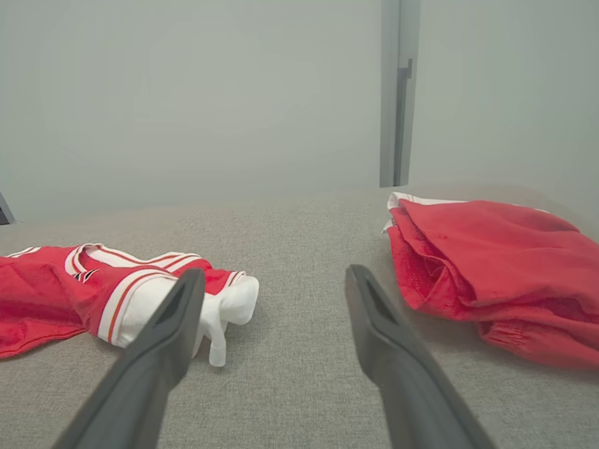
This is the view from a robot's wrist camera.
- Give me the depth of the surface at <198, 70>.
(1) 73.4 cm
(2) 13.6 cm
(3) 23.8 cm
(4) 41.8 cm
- 1
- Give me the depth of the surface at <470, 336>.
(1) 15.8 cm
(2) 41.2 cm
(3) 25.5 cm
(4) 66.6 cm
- 3
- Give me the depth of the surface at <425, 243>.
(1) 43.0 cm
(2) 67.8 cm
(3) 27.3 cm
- 3
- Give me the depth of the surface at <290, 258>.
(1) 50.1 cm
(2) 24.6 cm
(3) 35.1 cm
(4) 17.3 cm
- 3
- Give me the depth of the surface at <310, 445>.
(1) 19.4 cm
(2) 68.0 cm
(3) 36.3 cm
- 1
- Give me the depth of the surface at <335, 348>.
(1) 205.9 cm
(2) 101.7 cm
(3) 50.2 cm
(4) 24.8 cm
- 4
